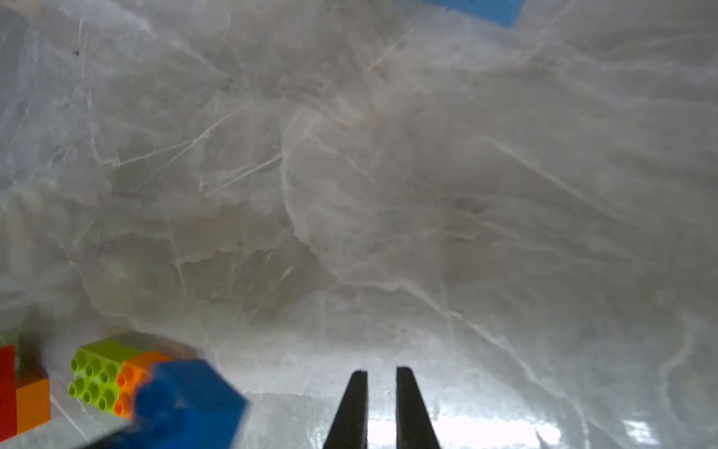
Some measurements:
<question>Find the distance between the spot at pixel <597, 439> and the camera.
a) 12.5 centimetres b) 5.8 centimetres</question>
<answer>a)</answer>
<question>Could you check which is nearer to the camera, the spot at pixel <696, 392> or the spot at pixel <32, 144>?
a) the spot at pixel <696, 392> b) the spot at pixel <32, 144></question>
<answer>a)</answer>
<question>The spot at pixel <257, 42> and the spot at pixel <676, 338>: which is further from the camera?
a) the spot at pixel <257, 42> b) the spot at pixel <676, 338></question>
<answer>a)</answer>
